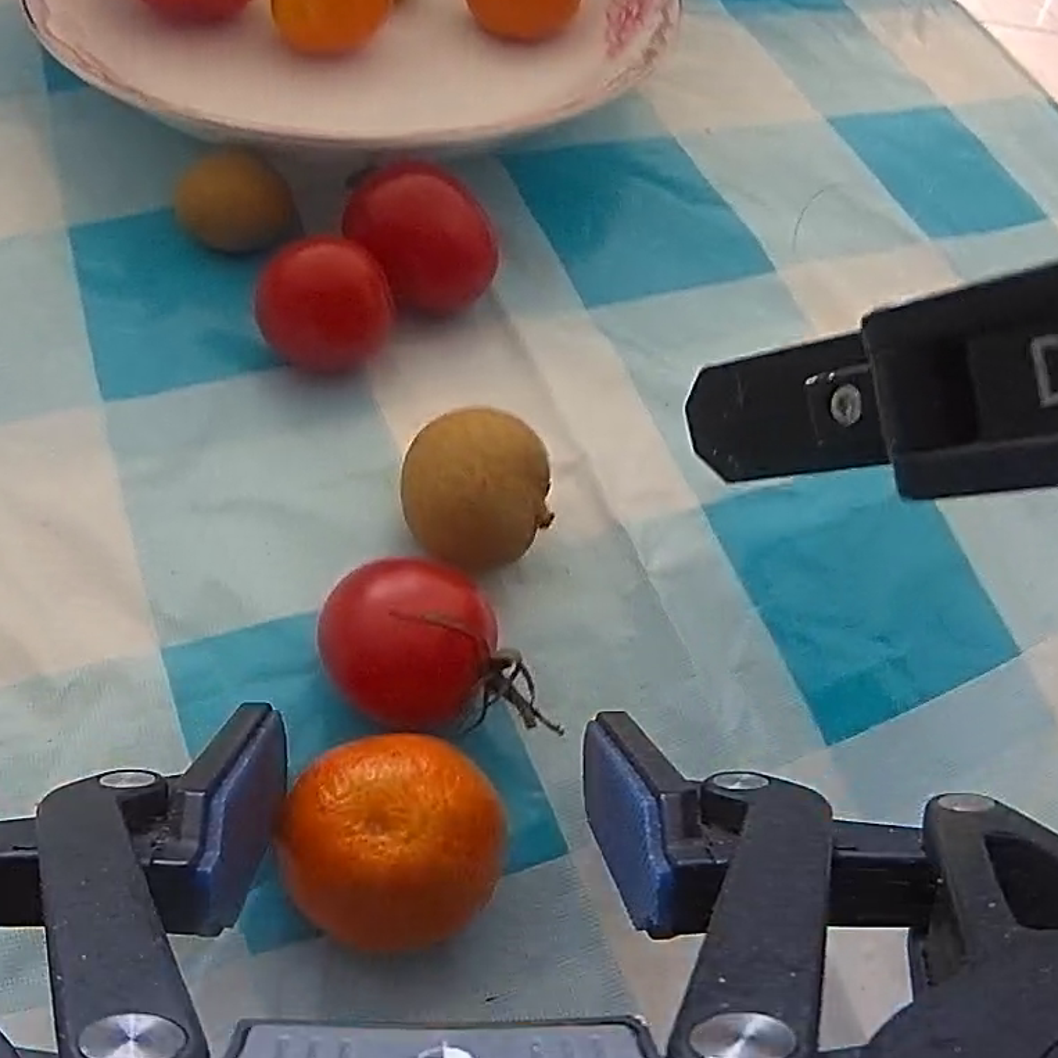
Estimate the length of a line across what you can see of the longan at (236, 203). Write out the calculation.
True size ≈ 2.4 cm
Opposite edges: (197, 243), (272, 168)
Apparent size = sqrt((272 - 197)^2 + (243 - 168)^2) = 106 px
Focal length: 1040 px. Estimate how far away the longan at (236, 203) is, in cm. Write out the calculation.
Distance from the camera = focal length * true size / apparent size = 1040 * 2.4 / 106 = 23.5 cm
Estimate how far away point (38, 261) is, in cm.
22.3
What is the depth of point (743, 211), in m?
0.263
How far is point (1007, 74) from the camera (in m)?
0.322
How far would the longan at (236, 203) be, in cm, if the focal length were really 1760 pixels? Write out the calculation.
Distance from the camera = focal length * true size / apparent size = 1760 * 2.4 / 106 = 39.8 cm
